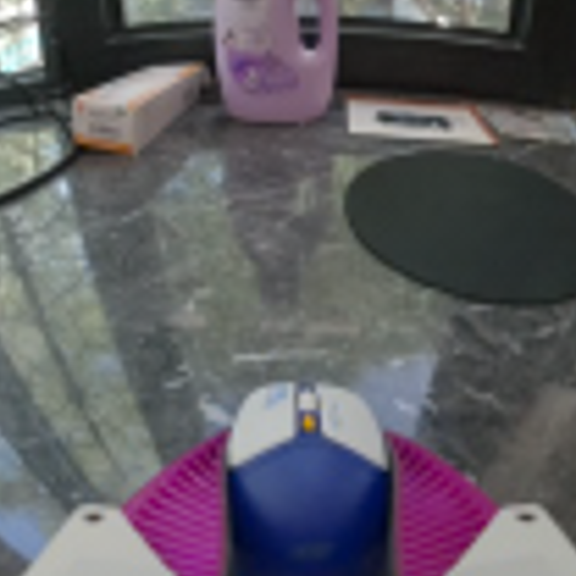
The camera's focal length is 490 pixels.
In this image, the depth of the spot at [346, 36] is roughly 524 mm.
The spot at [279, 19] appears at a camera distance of 425 mm.
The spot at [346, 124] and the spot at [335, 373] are 333 mm apart.
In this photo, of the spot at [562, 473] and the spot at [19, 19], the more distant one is the spot at [19, 19].
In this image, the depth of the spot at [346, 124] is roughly 493 mm.
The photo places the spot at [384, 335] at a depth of 261 mm.
